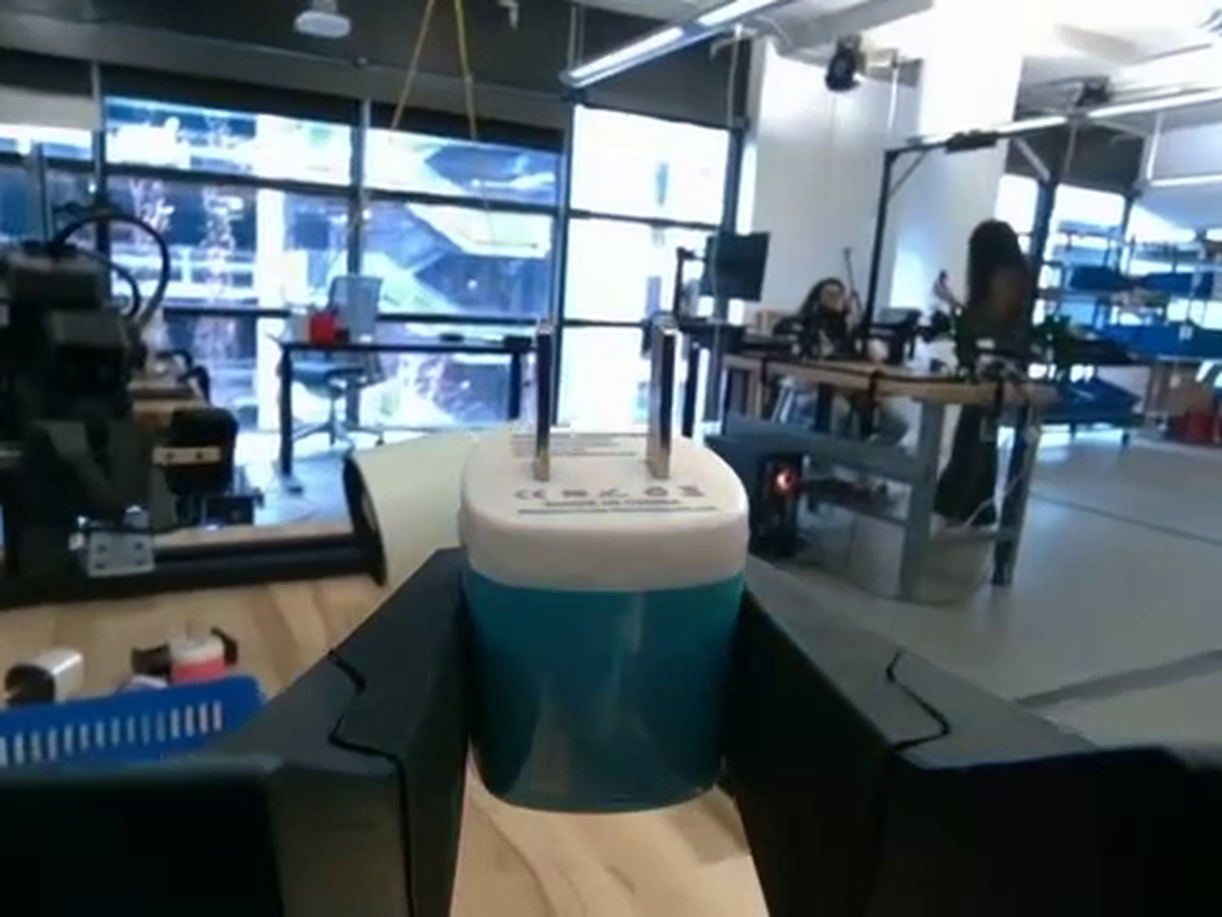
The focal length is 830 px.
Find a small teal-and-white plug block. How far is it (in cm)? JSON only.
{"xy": [604, 612], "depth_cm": 8.4}
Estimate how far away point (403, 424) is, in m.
4.545
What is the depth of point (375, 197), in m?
4.411
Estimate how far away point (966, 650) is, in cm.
271.4
